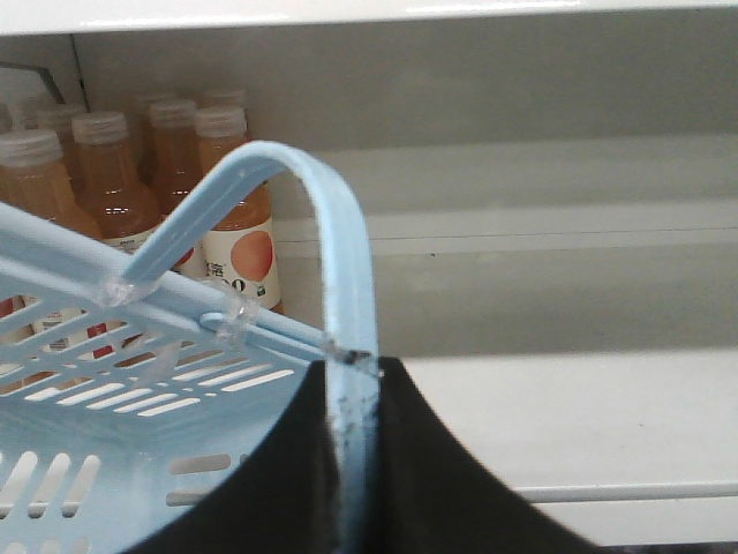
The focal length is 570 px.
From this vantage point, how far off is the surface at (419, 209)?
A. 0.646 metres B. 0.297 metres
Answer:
A
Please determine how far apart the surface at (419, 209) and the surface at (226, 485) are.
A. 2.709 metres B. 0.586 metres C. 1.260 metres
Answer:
B
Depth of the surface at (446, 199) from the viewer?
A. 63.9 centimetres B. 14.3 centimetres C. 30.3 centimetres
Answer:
A
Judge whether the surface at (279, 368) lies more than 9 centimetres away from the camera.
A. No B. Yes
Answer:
B
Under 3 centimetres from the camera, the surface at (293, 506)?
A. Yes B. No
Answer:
B
